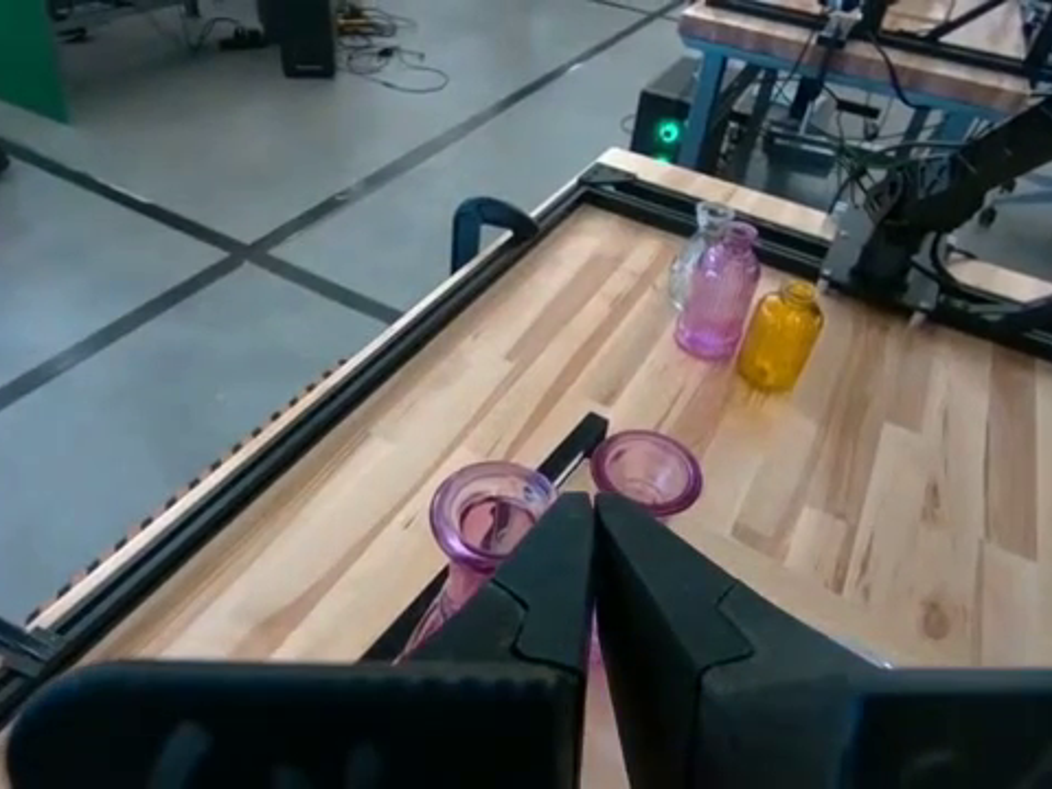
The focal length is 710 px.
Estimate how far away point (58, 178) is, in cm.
251.6
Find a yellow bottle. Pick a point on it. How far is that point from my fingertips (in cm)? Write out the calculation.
Where the fingertips would meet: pixel (600, 524), depth ≈ 11.0 cm
Yellow bottle: pixel (785, 325), depth ≈ 63.7 cm
Forward = object depth - fingertip depth = 63.7 - 11.0 = 52.7 cm
Right of the fingertips ≈ 21.5 cm
Down from the fingertips ≈ -8.6 cm
Total distance = √(forward² + right² + down²) = √(52.7² + 21.5² + (-8.6)²) = 57.6 cm
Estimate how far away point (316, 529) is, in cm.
51.4
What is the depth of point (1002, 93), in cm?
150.1
